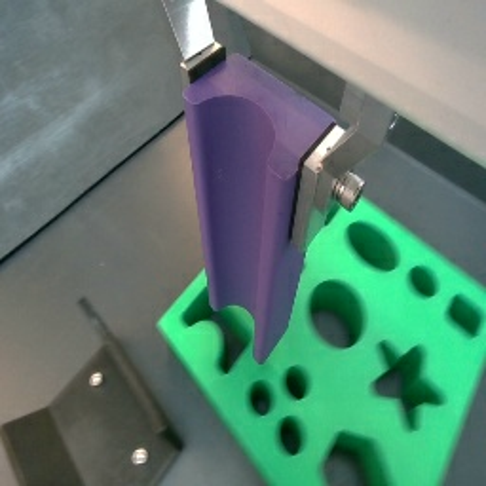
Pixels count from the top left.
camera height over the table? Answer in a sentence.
The camera is 11.8 inches above the table.
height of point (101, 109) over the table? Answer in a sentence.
Measured up from the table, point (101, 109) is at 1.8 inches.
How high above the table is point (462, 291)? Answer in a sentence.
Relative to the table, the height of point (462, 291) is 1.9 inches.
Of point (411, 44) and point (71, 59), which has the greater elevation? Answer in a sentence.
The one that's higher is point (411, 44).
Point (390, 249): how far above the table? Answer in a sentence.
Point (390, 249) is 1.6 inches above the table.
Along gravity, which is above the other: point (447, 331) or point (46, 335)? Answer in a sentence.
Of point (447, 331) and point (46, 335), point (447, 331) is higher.
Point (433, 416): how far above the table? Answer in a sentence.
Relative to the table, the height of point (433, 416) is 1.9 inches.
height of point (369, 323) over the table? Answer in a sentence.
Point (369, 323) is 1.9 inches above the table.
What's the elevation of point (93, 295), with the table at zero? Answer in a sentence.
Relative to the table, the height of point (93, 295) is 0.0 inches.
